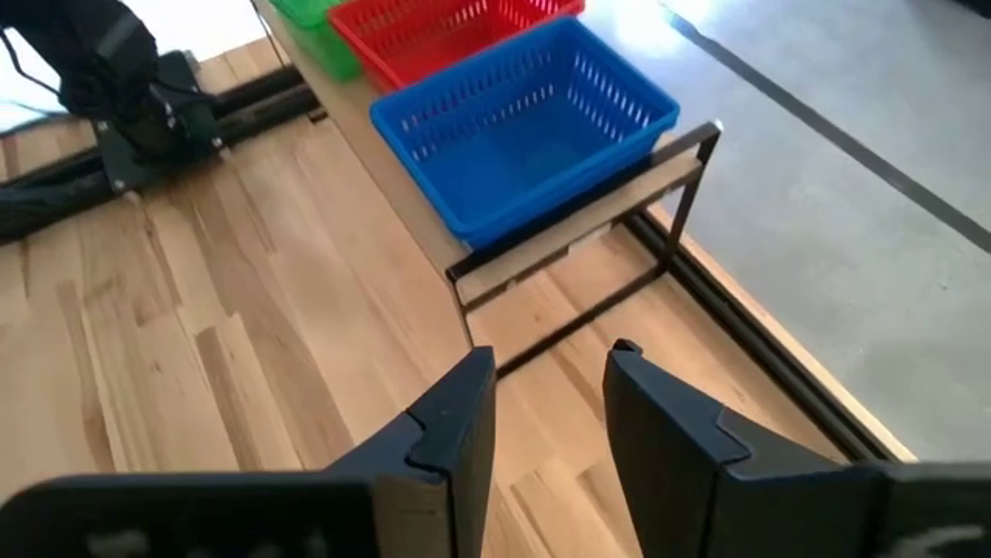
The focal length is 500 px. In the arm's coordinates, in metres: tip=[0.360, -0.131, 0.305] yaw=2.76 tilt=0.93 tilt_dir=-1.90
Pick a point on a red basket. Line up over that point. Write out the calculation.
Red basket: at (408, 36)
Where the gripper would land: (550, 535)
Offset right in the picture ≈ -0.119 m
Offset up in the picture ≈ 0.401 m
Picture right, in the arm's axes = (cos(yaw), sin(yaw)) = (cos(2.76), sin(2.76)) = (-0.928, 0.372)
Picture up, in the arm's axes = (-sin(yaw), cos(yaw)) = (-0.372, -0.928)
Move = offset right · picture right + offset up · picture up = -0.119 · (-0.928, 0.372) + 0.401 · (-0.372, -0.928) = (-0.039, -0.416) m
New position = tip + move = (0.360, -0.131) + (-0.039, -0.416) = (0.321, -0.547) m
Length of the move = √((-0.039)² + (-0.416)²) = 0.418 m
Lined up to begin with (within 0.02 m)? 0.418 ≥ 0.02, so no
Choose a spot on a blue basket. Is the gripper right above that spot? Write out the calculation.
Blue basket: at (542, 115)
Where the gripper would land: (550, 535)
Offset right in the picture ≈ 0.003 m
Offset up in the picture ≈ 0.267 m
Picture right, in the arm's axes = (cos(yaw), sin(yaw)) = (cos(2.76), sin(2.76)) = (-0.928, 0.372)
Picture up, in the arm's axes = (-sin(yaw), cos(yaw)) = (-0.372, -0.928)
Move = offset right · picture right + offset up · picture up = 0.003 · (-0.928, 0.372) + 0.267 · (-0.372, -0.928) = (-0.102, -0.247) m
New position = tip + move = (0.360, -0.131) + (-0.102, -0.247) = (0.258, -0.378) m
Length of the move = √((-0.102)² + (-0.247)²) = 0.267 m
Lined up (within 0.02 m)? 0.267 ≥ 0.02, so no
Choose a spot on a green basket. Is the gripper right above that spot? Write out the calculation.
Green basket: at (335, 64)
Where the gripper would land: (550, 535)
Offset right in the picture ≈ -0.176 m
Offset up in the picture ≈ 0.353 m
Picture right, in the arm's axes = (cos(yaw), sin(yaw)) = (cos(2.76), sin(2.76)) = (-0.928, 0.372)
Picture up, in the arm's axes = (-sin(yaw), cos(yaw)) = (-0.372, -0.928)
Move = offset right · picture right + offset up · picture up = -0.176 · (-0.928, 0.372) + 0.353 · (-0.372, -0.928) = (0.032, -0.393) m
New position = tip + move = (0.360, -0.131) + (0.032, -0.393) = (0.392, -0.524) m
Length of the move = √(0.032² + (-0.393)²) = 0.394 m
Lined up (within 0.02 m)? 0.394 ≥ 0.02, so no
